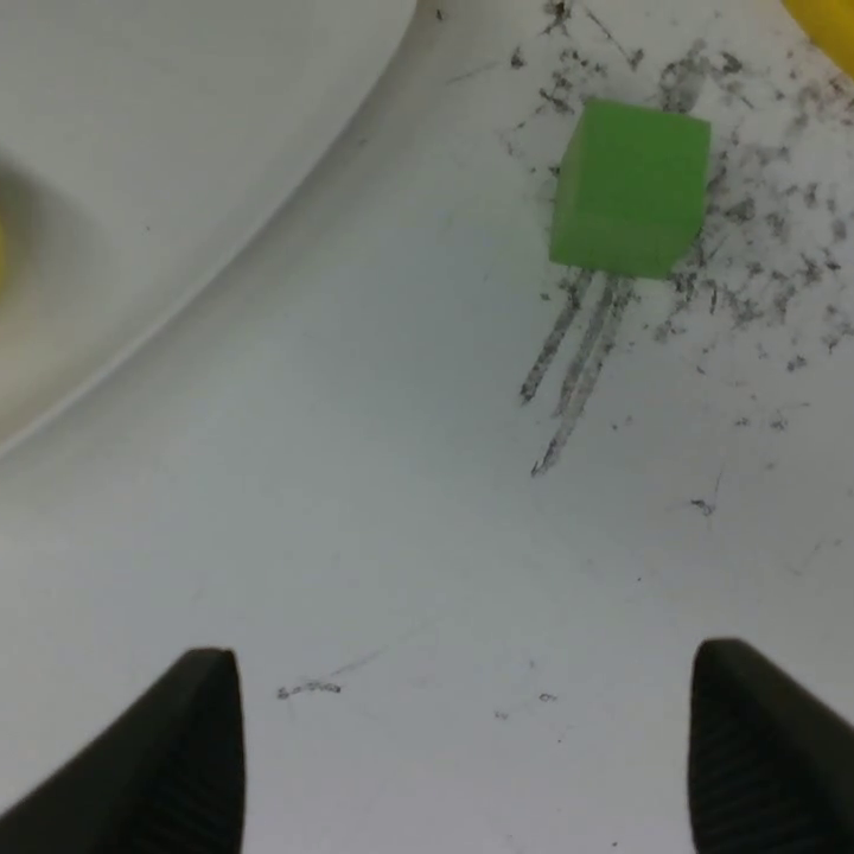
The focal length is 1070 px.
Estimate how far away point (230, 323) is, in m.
0.308
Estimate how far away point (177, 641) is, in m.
0.285
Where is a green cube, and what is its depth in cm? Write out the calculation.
Position in the image: (626, 227)
Edges: (617, 273), (646, 109)
Size in pixels = √((646 − 617)² + (273 − 109)²) = 167 px
Physical size ≈ 4.6 cm
Distance from the camera = focal length × physical size ÷ size in pixels = 1070 × 4.6 ÷ 167 = 29.5 cm
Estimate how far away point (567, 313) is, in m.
0.318
